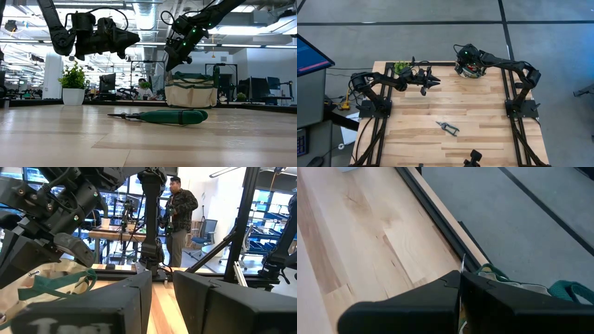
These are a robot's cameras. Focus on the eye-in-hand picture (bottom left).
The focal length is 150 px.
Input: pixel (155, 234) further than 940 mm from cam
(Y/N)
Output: N
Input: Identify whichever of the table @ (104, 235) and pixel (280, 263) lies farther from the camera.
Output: the table @ (104, 235)
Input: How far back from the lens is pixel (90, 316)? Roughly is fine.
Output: 3 cm
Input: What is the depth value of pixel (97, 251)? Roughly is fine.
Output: 184 cm
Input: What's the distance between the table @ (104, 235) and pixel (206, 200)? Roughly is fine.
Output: 384 cm
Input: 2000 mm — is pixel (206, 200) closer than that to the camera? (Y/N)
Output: N
